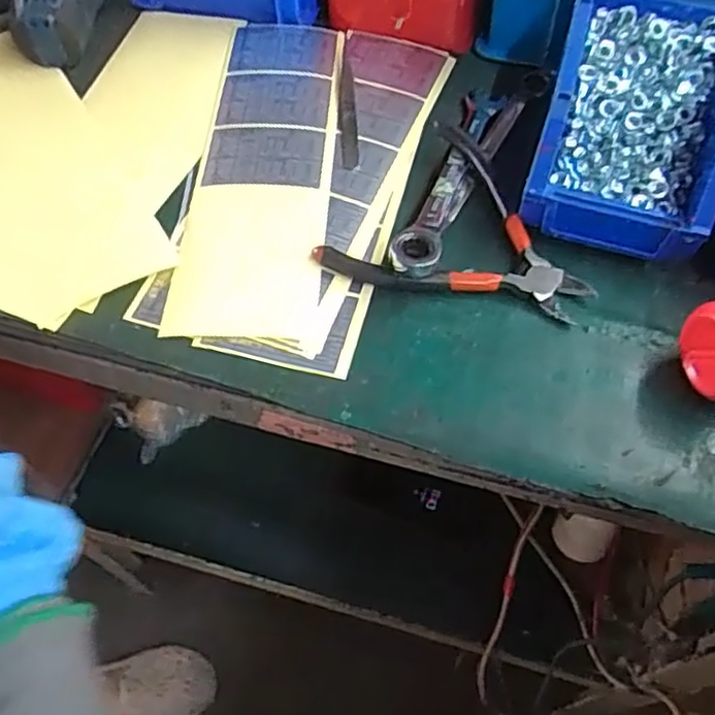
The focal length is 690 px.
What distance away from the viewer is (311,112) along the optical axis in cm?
46.5

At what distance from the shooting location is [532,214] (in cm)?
39.5

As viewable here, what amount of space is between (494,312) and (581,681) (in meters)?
0.511

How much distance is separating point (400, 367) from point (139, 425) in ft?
1.782

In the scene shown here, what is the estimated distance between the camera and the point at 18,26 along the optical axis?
48.4 cm

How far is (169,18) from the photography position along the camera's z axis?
536 mm

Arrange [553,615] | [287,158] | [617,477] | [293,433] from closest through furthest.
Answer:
[617,477], [293,433], [287,158], [553,615]

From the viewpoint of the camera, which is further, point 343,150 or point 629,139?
point 343,150

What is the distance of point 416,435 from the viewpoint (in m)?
0.340

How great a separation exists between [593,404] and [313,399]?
14.5 centimetres

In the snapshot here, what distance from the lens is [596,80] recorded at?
41.4 centimetres

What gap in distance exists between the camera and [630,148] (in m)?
0.396

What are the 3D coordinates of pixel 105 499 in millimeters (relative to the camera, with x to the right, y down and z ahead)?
(-285, 161, 787)

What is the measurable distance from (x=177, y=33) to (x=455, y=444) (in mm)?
399

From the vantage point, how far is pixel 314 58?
0.497m

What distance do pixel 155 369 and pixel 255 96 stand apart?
0.217 m

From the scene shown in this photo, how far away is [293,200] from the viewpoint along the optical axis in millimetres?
426

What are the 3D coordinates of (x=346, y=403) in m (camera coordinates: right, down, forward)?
(-0.006, 0.024, 0.352)

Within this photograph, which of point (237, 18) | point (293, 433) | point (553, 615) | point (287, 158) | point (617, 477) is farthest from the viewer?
point (553, 615)

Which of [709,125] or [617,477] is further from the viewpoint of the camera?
[709,125]

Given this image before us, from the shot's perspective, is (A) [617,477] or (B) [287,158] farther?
(B) [287,158]

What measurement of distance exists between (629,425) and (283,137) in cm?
27.9

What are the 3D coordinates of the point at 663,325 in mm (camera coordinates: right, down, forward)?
(171, -18, 381)
